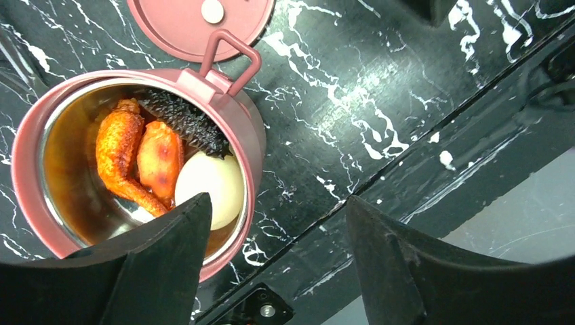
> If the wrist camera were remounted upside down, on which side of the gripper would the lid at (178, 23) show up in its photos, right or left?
Right
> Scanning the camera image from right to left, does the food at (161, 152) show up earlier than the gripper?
No
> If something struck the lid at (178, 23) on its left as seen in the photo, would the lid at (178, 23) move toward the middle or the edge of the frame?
The middle
